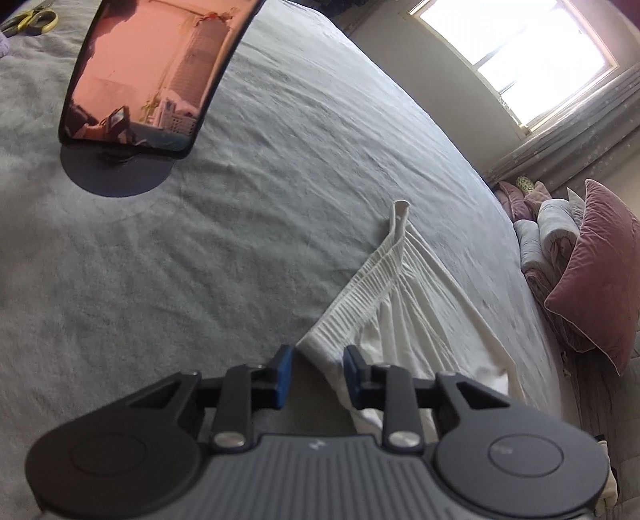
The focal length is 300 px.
Question: the camera and the surface at (135, 63) more than 2 inches apart? Answer yes or no.
Answer: Yes.

Question: What depth does the camera see the surface at (422, 69) at in inches? Use a full sentence.
Answer: Seen from the camera, the surface at (422, 69) lies at a depth of 68.4 inches.

Question: the round stand at pixel (116, 171) further from lens than the surface at (175, 172)
Answer yes or no.
Answer: No.

